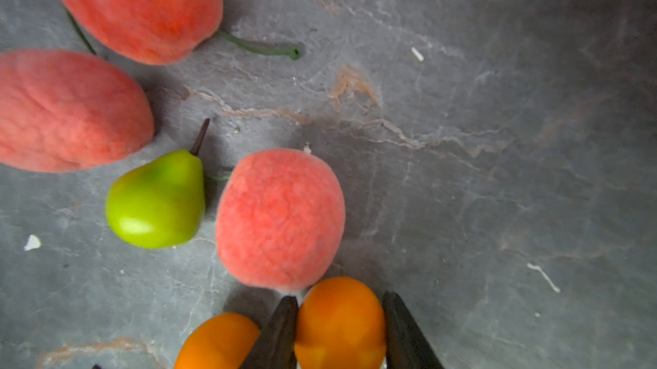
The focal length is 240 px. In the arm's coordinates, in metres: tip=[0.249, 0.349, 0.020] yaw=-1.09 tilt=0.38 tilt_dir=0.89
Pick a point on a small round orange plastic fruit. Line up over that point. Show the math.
Small round orange plastic fruit: pixel (340, 346)
Where the gripper would land: (335, 306)
Gap right in the image ≈ 0.005 m
Gap up in the image ≈ 0.003 m
Image right, in the arm's axes = (cos(yaw), sin(yaw)) = (cos(-1.09), sin(-1.09)) = (0.462, -0.887)
Image up, in the arm's axes = (-sin(yaw), cos(yaw)) = (0.887, 0.462)
Move = gap right × image right + gap up × image up = 0.005 × (0.462, -0.887) + 0.003 × (0.887, 0.462) = (0.005, -0.003) m
Goal = tip + move = (0.249, 0.349) + (0.005, -0.003) = (0.254, 0.346) m
Distance to move = √(0.005² + (-0.003)²) = 0.006 m
Already lined up (within 0.02 m)? 0.006 < 0.02, so yes
